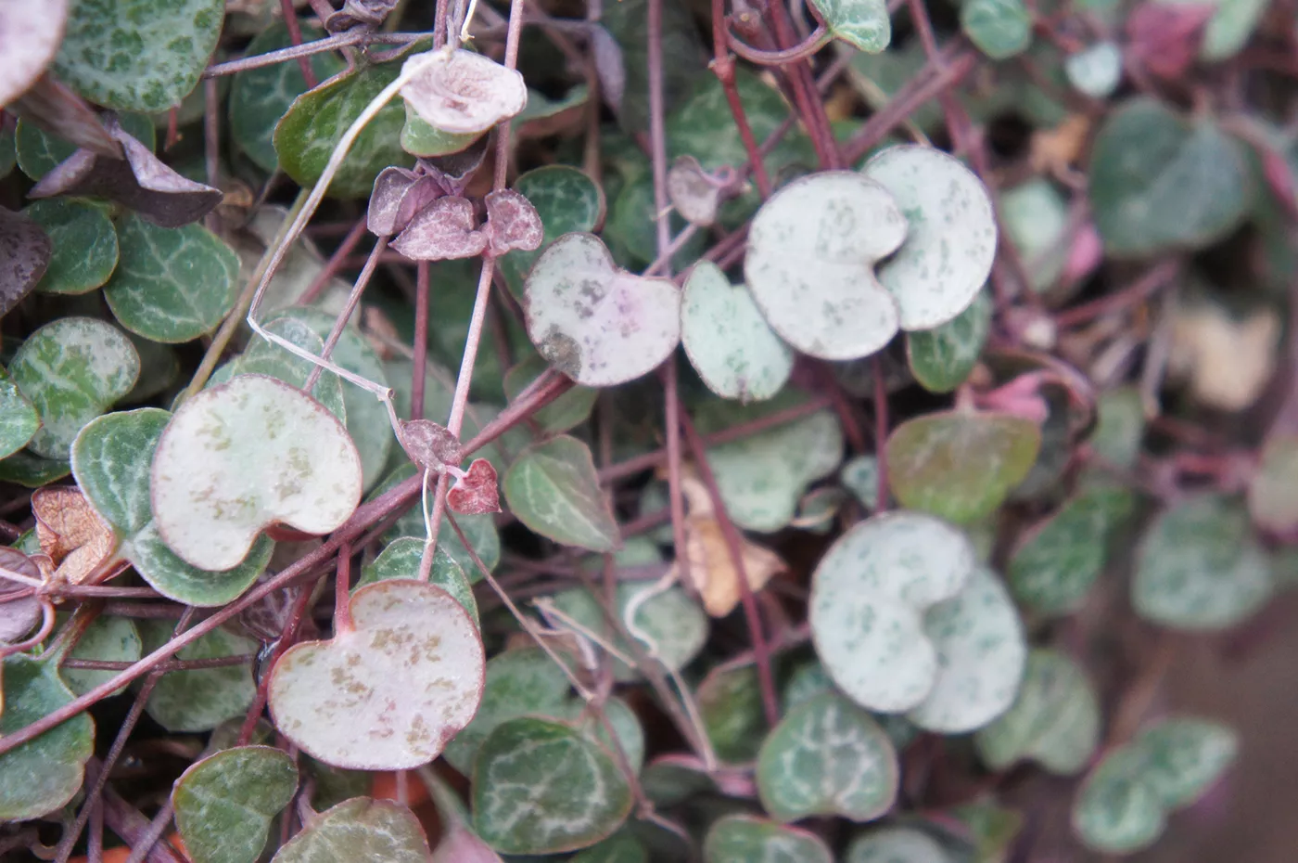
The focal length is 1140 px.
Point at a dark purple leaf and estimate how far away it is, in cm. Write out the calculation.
Position in the image: (133, 182)
Opposite edges: (57, 166), (218, 203)
Apparent size = sqrt((218 - 57)**2 + (203 - 166)**2) = 165 px
Real size ~ 1.5 cm
Depth = focal length * real size / apparent size = 1140 * 1.5 / 165 = 10.4 cm
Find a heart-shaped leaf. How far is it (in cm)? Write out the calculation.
Position in the image: (383, 681)
Opposite edges: (287, 736), (474, 626)
Apparent size = sqrt((474 - 287)**2 + (736 - 626)**2) = 217 px
Real size ~ 1.8 cm
Depth = focal length * real size / apparent size = 1140 * 1.8 / 217 = 9.5 cm
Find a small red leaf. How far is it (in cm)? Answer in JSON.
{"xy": [441, 233], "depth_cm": 10.1}
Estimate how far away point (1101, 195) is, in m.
0.146
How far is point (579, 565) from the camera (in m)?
0.119
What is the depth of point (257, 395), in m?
0.096
